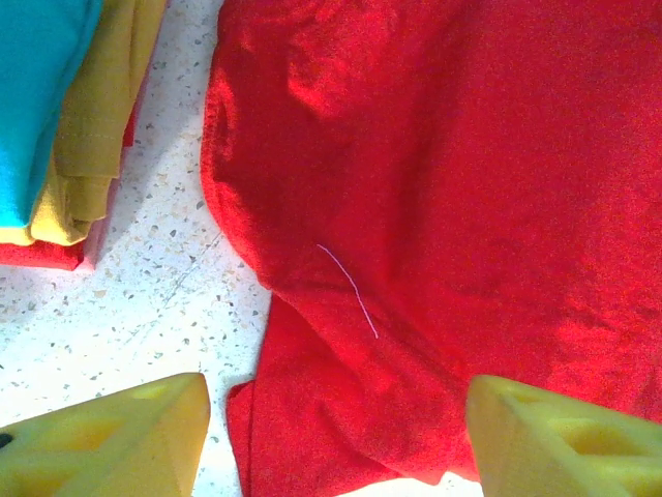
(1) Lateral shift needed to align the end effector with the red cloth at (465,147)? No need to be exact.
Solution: 7 cm right
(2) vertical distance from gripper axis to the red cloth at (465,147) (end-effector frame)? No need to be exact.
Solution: 2 cm up
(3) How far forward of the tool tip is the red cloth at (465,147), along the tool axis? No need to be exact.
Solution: 17 cm
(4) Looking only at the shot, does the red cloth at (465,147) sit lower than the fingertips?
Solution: no
